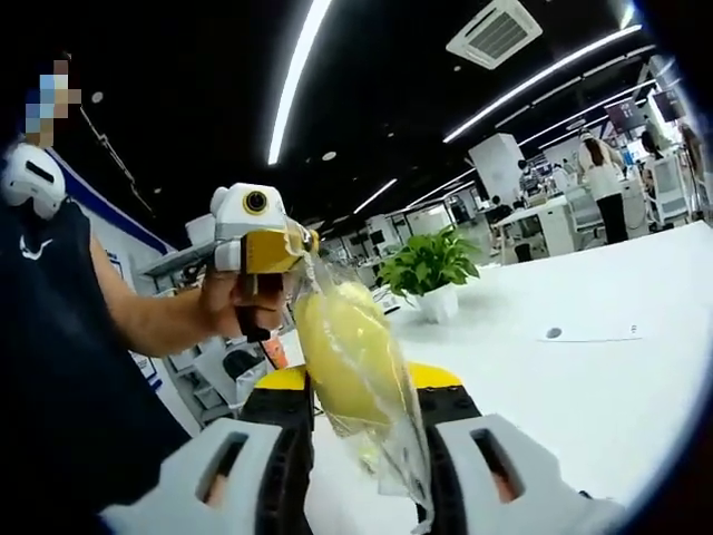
In three-dimensional space, how far apart are point <323, 90> and the white pot at pixel <440, 304>? Reply in plain English.
It's about 2.43m.
Need depth of point <160, 253> from the camera. Reply in plain English.
It's about 2.57m away.
What depth would a depth sensor at the camera report for the white pot at pixel <440, 304>? Reply in plain English.
The depth is 0.76m.
Verify: point <323, 118> has smaller depth from the camera than point <281, 357>.
No.
So how far is point <160, 253> from point <484, 180>? Reply in plain English.
Best guess: 6.45m.
What is the distance between the camera and point <291, 164>? Reply in plain English.
Depth: 3.22m.
Ranking point <500, 341> and point <323, 90> by distance from the camera, which comes out farther? Reply in plain English.
Point <323, 90> is further.
Find the depth of point <484, 180>. Reply in plain English.
Depth: 4.63m.
